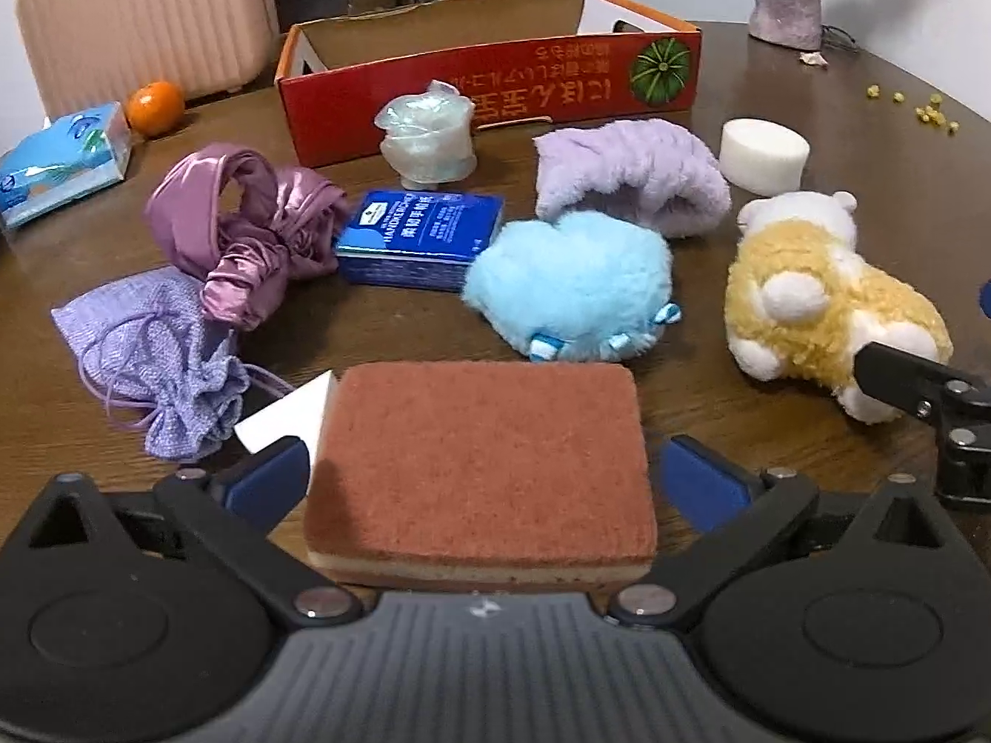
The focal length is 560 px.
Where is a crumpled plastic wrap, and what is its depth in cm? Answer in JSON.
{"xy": [428, 135], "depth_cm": 30.7}
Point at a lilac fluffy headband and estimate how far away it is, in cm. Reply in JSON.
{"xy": [632, 172], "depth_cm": 25.0}
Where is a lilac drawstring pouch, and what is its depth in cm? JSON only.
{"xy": [150, 350], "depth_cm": 19.3}
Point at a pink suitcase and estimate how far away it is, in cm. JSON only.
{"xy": [143, 10], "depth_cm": 45.2}
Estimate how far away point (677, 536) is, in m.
0.162
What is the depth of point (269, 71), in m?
0.611
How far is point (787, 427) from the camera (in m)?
0.190
